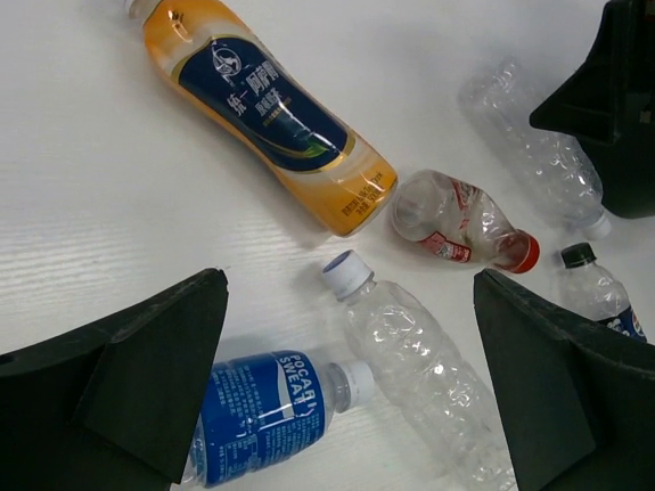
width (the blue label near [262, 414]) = 7 cm.
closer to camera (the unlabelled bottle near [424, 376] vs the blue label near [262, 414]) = The blue label.
